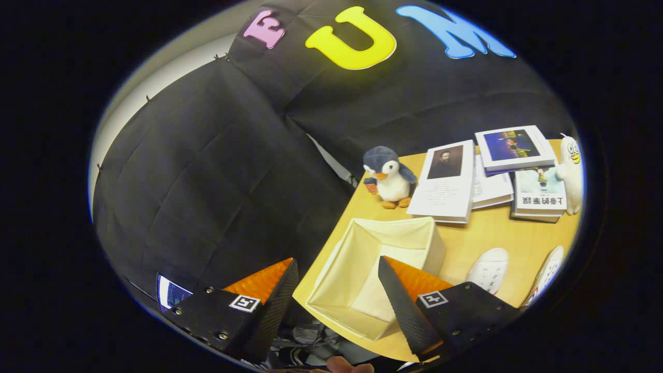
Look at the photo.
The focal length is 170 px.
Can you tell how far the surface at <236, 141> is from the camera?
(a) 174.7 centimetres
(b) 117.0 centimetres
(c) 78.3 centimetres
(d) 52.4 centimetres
c
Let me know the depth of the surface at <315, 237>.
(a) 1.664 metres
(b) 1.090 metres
b
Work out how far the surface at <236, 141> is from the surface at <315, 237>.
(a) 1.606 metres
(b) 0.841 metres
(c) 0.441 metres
b
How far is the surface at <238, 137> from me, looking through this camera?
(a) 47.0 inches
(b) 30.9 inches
b
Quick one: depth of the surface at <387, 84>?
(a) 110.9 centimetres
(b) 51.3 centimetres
b
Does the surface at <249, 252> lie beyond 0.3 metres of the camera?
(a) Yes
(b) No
a
